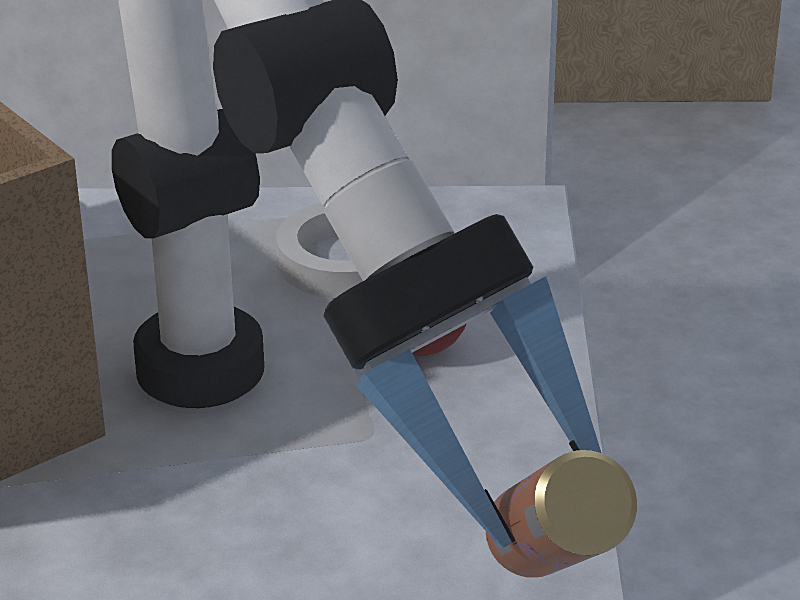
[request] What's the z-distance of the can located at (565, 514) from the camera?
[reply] Around 0.98 m.
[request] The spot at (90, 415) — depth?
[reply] Estimated at 1.34 m.
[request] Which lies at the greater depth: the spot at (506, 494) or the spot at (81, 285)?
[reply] The spot at (81, 285), it's more distant.
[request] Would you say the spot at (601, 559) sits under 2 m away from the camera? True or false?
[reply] true
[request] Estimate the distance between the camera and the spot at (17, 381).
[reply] Looks like 1.29 m.
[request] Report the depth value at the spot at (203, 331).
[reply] Depth: 1.37 m.
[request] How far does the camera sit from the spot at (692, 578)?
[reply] It's roughly 2.63 m from the lens.
